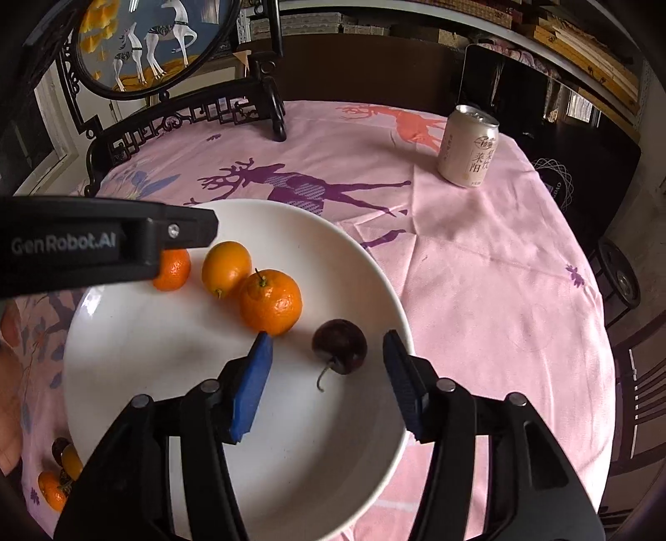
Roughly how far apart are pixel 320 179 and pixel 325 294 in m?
0.14

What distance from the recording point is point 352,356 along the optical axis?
0.421 feet

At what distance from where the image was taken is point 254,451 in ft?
0.39

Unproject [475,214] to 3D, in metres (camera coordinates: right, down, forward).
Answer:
(0.147, -0.057, 0.224)

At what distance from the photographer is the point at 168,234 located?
0.09 m

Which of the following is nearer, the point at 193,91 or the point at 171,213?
the point at 171,213

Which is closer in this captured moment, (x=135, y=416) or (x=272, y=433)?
(x=135, y=416)

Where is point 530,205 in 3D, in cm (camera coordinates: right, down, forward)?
(25.2, -8.3, 24.2)

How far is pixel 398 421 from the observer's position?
0.11m

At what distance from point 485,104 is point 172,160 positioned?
3.124ft

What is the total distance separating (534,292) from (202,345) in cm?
26.9

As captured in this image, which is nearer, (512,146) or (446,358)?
(446,358)

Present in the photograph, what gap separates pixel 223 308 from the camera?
0.17 m

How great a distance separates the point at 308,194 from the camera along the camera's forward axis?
24.4 centimetres

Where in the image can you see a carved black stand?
(153,42)

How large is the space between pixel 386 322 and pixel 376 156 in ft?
0.76

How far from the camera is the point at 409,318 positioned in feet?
0.55

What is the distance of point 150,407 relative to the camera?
0.193ft
